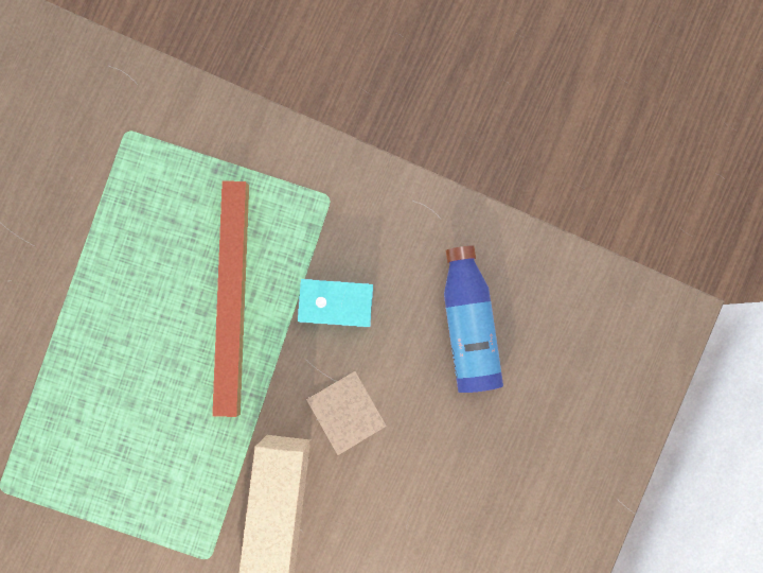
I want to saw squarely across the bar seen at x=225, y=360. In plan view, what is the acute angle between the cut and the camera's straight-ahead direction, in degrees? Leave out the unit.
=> 88
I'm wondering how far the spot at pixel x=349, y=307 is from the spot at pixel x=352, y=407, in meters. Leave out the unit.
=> 0.112
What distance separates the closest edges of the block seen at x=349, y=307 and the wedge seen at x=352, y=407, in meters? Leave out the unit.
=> 0.048
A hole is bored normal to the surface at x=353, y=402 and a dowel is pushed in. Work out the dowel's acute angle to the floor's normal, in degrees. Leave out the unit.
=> 8
